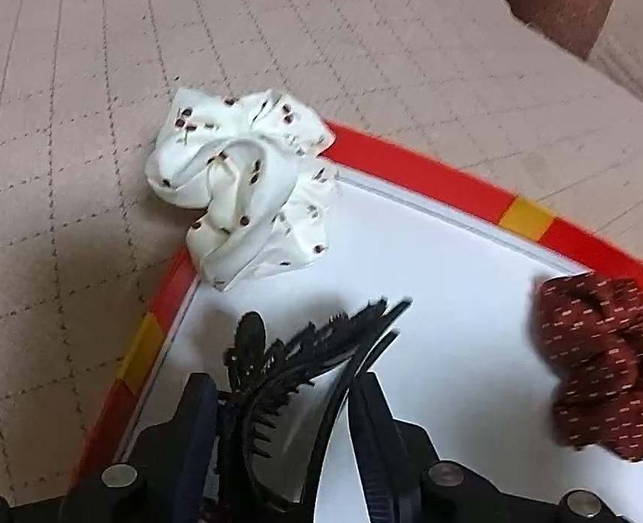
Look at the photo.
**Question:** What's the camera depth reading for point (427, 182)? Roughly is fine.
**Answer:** 216 mm

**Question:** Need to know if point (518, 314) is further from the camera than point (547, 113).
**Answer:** no

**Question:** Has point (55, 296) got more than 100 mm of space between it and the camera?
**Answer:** yes

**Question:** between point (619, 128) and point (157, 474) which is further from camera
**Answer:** point (619, 128)

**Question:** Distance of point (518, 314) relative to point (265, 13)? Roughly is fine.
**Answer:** 257 mm

